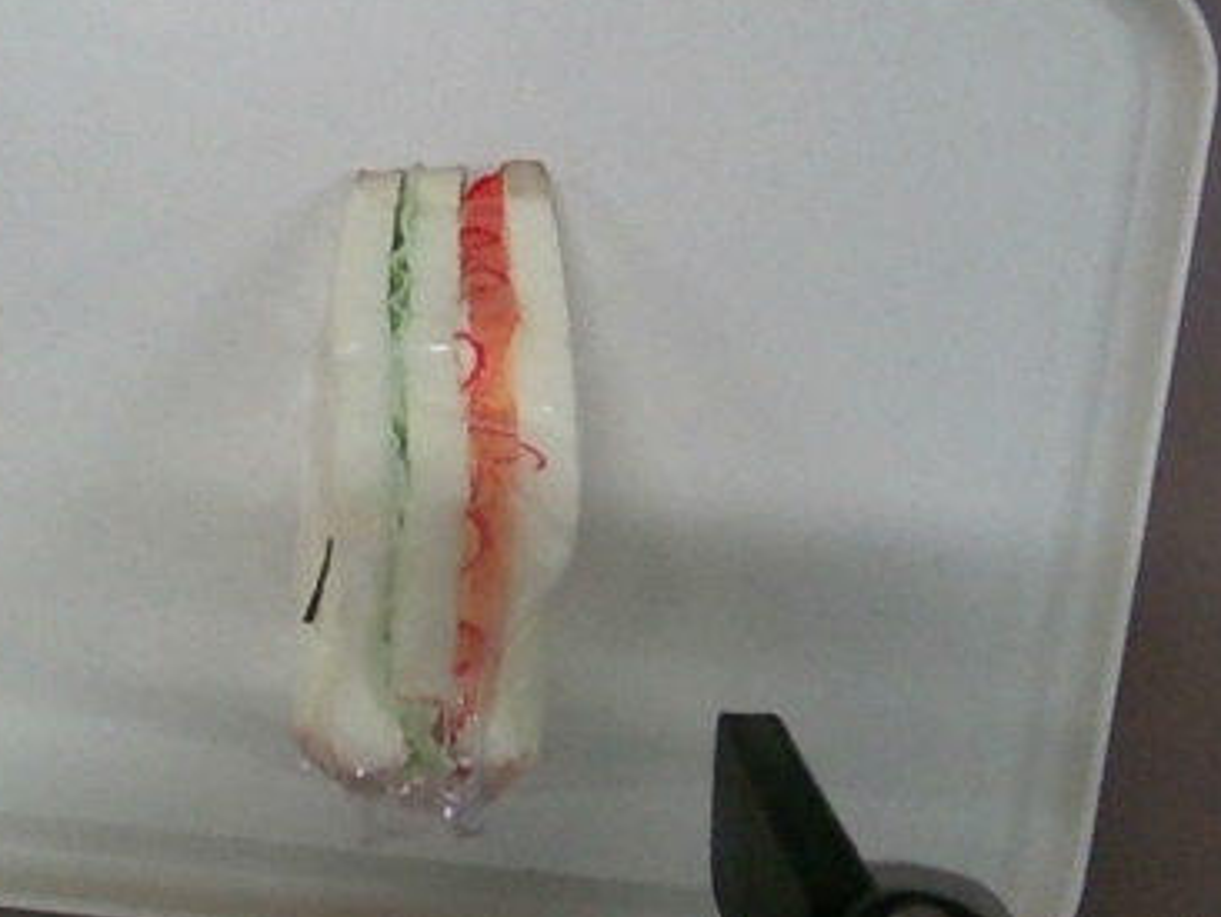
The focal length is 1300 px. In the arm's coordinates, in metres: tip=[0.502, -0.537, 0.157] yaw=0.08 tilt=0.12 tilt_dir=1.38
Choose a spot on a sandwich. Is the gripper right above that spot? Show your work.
Sandwich: pixel (438, 481)
Spot straight below the gripper: (360, 562)
Offset right in the picture ~ 0.015 m
Offset up in the picture ~ 0.016 m
Picture right, in the arm's axes = (cos(yaw), sin(yaw)) = (cos(0.08), sin(0.08)) = (0.997, 0.080)
Picture up, in the arm's axes = (-sin(yaw), cos(yaw)) = (-0.080, 0.997)
Move = offset right * picture right + offset up * picture up = 0.015 * (0.997, 0.080) + 0.016 * (-0.080, 0.997) = (0.014, 0.017) m
New position = tip + move = (0.502, -0.537) + (0.014, 0.017) = (0.516, -0.520) m
Distance to move = sqrt(0.014**2 + 0.017**2) = 0.022 m
Lined up (within 0.02 m)? 0.022 >= 0.02, so no
